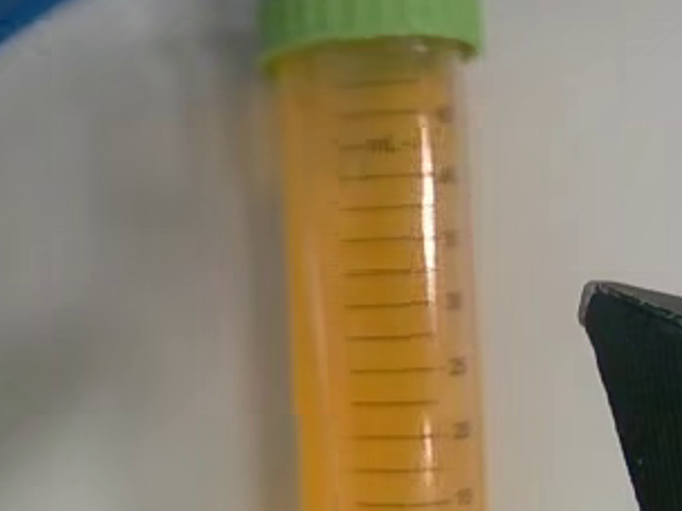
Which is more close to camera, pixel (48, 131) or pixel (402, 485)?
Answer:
Pixel (402, 485).
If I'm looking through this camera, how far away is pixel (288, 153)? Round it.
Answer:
About 14 centimetres.
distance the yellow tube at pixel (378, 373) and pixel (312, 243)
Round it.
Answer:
About 2 centimetres.
